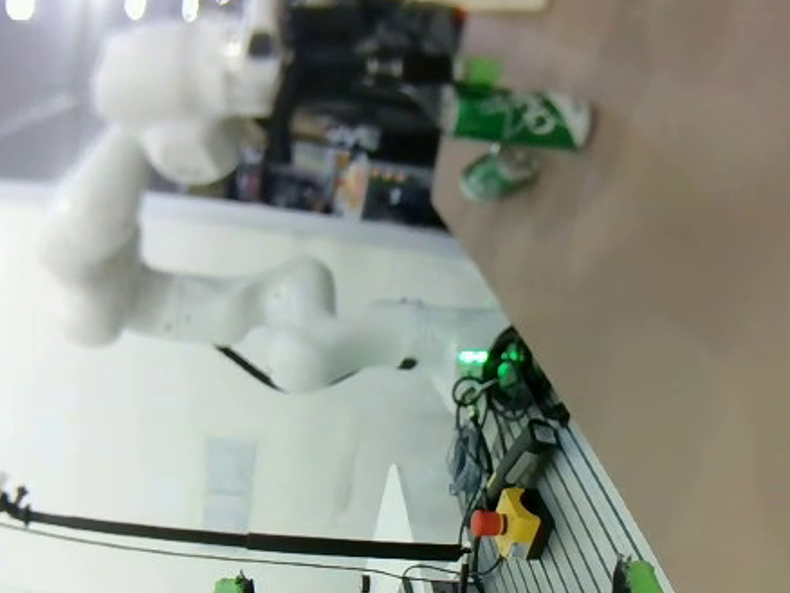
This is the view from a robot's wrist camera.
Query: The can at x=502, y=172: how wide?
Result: 0.054 m
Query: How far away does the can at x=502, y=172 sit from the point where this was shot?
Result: 0.712 m
